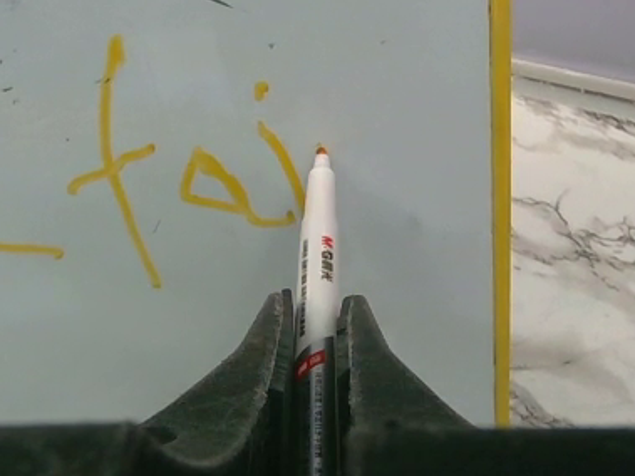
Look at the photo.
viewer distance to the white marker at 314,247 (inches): 6.1
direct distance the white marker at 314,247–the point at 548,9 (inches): 14.7
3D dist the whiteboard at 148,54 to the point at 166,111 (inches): 0.7
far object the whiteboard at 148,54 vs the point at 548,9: point at 548,9
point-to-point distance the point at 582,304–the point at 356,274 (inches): 8.2
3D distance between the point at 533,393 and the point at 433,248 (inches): 6.9
